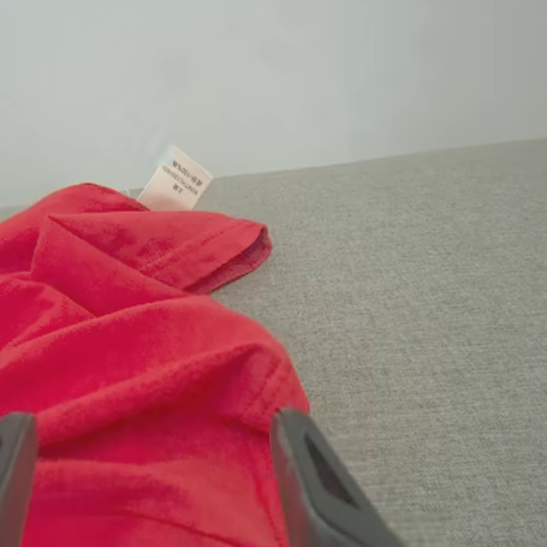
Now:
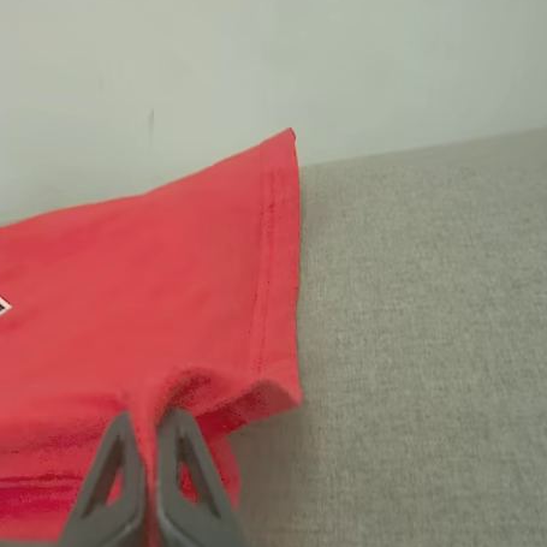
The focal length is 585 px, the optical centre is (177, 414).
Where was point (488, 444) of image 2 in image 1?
[352, 307]
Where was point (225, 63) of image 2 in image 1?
[144, 101]
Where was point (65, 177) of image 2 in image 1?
out of view
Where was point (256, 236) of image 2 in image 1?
hidden
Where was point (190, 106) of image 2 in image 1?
[113, 135]
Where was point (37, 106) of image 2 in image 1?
out of view
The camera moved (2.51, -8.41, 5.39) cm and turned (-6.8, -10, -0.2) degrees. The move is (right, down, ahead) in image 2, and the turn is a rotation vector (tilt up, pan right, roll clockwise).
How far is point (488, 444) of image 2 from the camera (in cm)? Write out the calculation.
Same point in image 1: (352, 307)
Lens distortion: small
Without the rotation = (352, 307) rotated by (6.8, 10, 0.2) degrees = (479, 223)
Parallax in y = 223 - 444 = -221 px
Pixels from centre = 223 - 414 = -191 px
Depth = (focal length × move down - pixels from centre × move ahead) / parallax = (585 × (-8.41) - (-191) × 5.39) / (-221) = (-4919.85 - (-1029.49)) / (-221) = -3890.36 / (-221) = 17.6 cm
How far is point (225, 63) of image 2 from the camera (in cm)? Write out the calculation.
Same point in image 1: (144, 101)
Lens distortion: small
Without the rotation = (144, 101) rotated by (6.8, 10, 0.2) degrees = (249, 3)
Parallax in y = 3 - 63 = -60 px
Pixels from centre = 3 - 414 = -411 px
Depth = (focal length × move down - pixels from centre × move ahead) / parallax = (585 × (-8.41) - (-411) × 5.39) / (-60) = (-4919.85 - (-2215.29)) / (-60) = -2704.56 / (-60) = 45.1 cm
